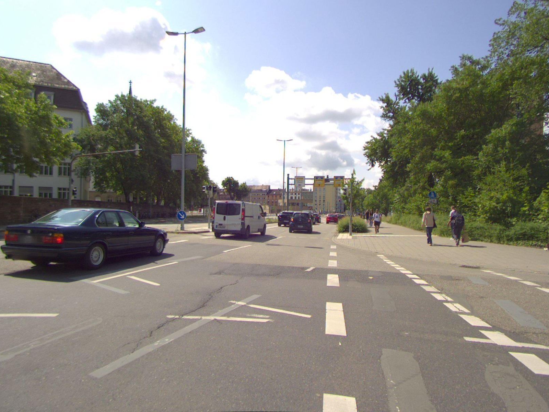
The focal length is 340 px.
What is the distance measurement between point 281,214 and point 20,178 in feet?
124

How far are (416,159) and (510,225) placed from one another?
10990mm

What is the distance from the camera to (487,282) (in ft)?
24.2

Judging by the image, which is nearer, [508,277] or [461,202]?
[508,277]

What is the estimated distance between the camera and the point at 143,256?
9.56m

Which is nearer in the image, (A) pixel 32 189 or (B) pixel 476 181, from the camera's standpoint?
(B) pixel 476 181

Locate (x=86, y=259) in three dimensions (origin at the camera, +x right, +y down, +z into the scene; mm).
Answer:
(-4285, 1174, 7479)

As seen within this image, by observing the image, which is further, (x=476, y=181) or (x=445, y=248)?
(x=476, y=181)

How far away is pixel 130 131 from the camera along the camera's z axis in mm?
43337

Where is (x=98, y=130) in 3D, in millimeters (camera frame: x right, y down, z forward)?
(-22423, -9151, 42060)

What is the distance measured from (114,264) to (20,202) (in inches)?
1036

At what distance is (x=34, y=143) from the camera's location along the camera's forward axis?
873 inches

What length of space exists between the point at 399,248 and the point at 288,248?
15.9 feet

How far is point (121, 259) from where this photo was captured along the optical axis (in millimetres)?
9026

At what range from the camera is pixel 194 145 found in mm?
53684

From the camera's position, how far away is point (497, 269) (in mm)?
9665

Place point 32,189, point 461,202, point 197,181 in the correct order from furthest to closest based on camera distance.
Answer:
point 197,181 → point 32,189 → point 461,202

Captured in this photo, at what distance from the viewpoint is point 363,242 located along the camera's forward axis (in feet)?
54.7

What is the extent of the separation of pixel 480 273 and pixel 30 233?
1016 centimetres

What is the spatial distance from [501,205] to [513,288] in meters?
13.3

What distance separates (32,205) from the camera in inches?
1141

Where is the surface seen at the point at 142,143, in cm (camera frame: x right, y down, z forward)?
(-1707, -770, 4283)

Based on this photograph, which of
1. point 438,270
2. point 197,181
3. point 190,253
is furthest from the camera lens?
point 197,181
